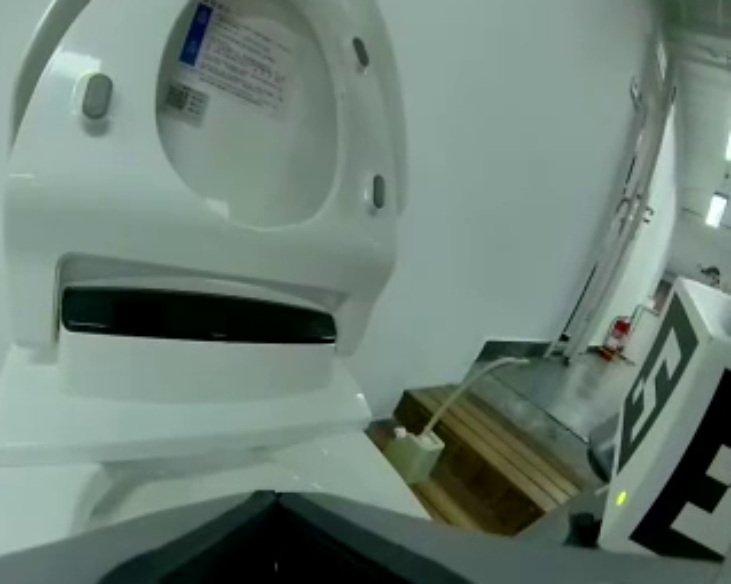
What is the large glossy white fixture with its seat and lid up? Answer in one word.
Toilet
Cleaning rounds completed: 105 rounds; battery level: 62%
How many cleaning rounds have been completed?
105 cleaning rounds have been completed.
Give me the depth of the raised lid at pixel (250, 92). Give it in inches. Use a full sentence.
The raised lid at pixel (250, 92) has a depth from the camera of 14.1 inches.
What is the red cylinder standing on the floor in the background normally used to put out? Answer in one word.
Fire
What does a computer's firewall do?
A firewall monitors network traffic and blocks connections that are not allowed.
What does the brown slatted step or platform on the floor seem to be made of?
It seems to be made of wood.
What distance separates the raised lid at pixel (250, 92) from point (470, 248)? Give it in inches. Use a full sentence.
The real-world distance between the raised lid at pixel (250, 92) and point (470, 248) is approximately 30.0 inches.
